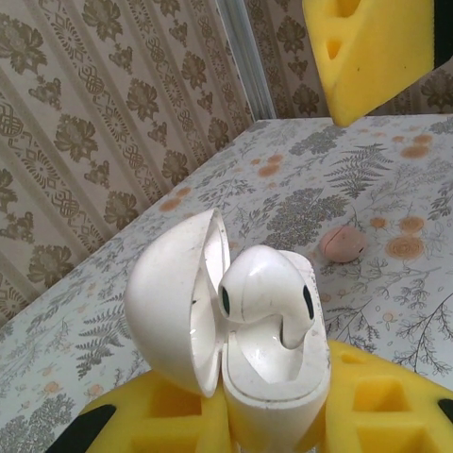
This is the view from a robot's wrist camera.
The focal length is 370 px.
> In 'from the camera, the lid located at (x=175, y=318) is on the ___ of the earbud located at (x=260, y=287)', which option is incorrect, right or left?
right
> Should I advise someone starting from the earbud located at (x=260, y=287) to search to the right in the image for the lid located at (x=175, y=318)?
no
